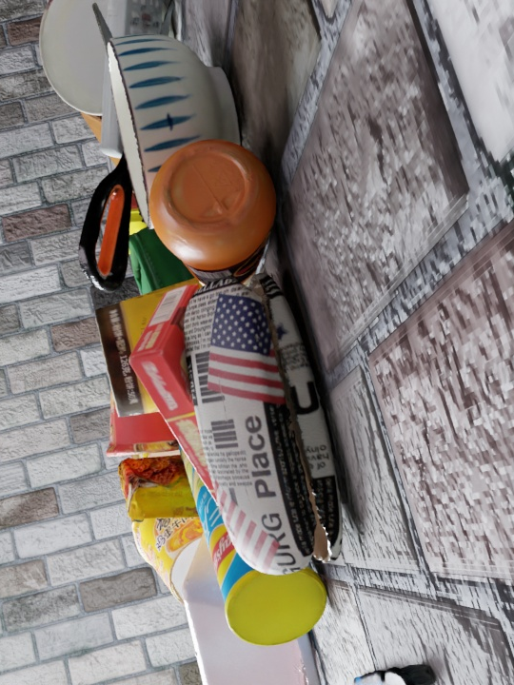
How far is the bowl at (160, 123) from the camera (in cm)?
53.9
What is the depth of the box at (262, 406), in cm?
47.2
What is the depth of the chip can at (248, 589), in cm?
68.5
